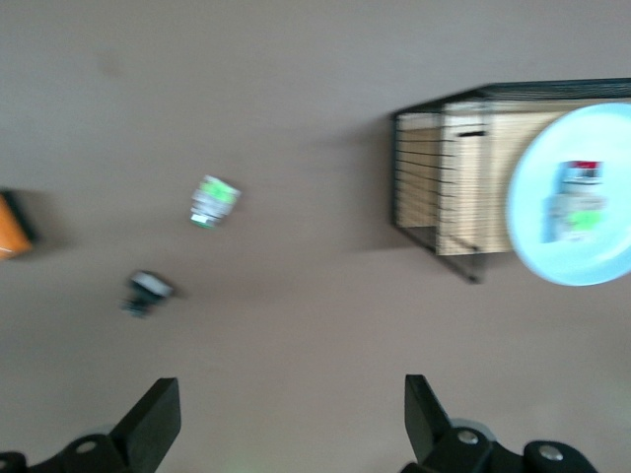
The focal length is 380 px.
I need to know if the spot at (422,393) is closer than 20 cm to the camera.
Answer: Yes.
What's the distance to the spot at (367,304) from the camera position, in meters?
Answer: 0.580 m.
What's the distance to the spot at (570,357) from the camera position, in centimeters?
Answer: 64.0 cm.
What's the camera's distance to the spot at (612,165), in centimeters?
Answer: 38.7 cm.
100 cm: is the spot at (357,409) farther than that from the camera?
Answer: No.
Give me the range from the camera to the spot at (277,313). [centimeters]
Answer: 57.0 cm.
